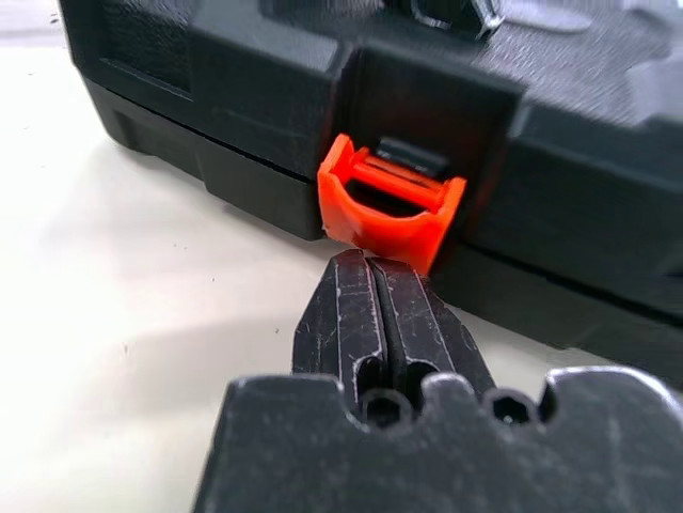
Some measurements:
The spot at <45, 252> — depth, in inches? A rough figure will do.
5 in
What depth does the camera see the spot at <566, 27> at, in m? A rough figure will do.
0.11 m
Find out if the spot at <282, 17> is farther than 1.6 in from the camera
yes
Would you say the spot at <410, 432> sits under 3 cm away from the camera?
no
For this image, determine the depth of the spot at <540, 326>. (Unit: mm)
113 mm
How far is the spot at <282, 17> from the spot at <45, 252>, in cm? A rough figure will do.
10 cm
